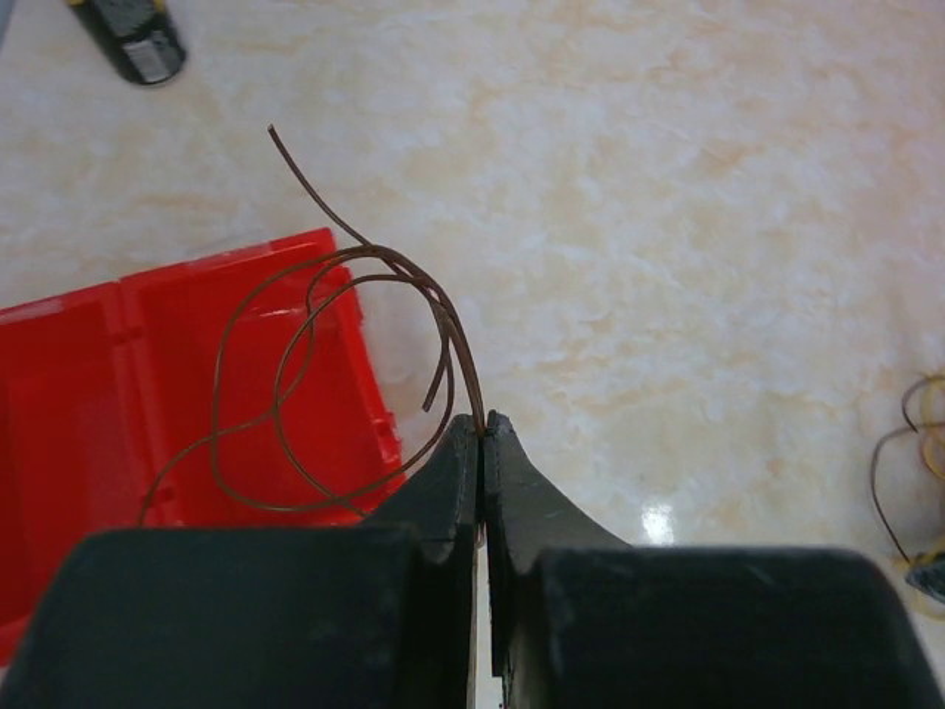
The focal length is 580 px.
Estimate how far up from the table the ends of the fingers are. ~237 millimetres
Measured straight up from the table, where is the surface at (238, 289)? ~51 millimetres
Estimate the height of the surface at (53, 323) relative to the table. ~74 millimetres
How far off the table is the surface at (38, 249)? ~0 millimetres
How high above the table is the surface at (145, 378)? ~80 millimetres
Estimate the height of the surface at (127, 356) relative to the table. ~79 millimetres
